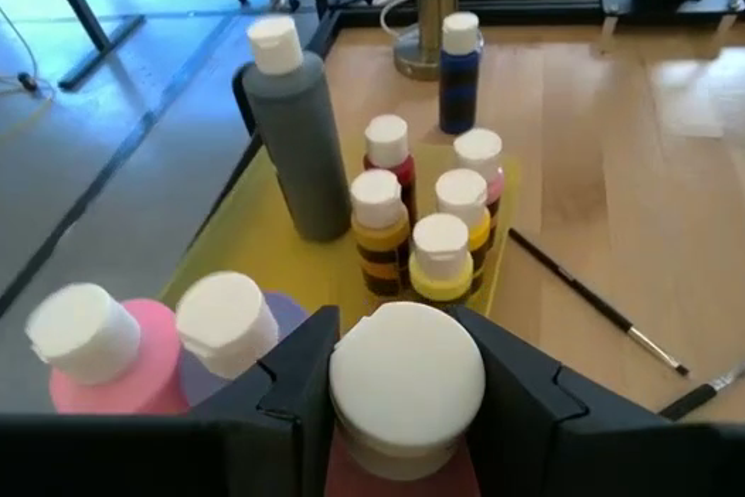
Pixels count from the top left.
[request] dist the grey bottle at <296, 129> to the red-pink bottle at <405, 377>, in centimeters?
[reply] approx 22.3 cm
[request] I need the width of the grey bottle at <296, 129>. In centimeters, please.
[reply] 4.7 cm, roughly.
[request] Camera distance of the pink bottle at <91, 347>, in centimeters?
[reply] Roughly 14.3 cm.
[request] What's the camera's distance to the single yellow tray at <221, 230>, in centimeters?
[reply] Looks like 33.0 cm.
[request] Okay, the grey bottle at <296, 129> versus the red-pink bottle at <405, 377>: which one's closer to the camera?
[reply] It looks like the red-pink bottle is nearer.
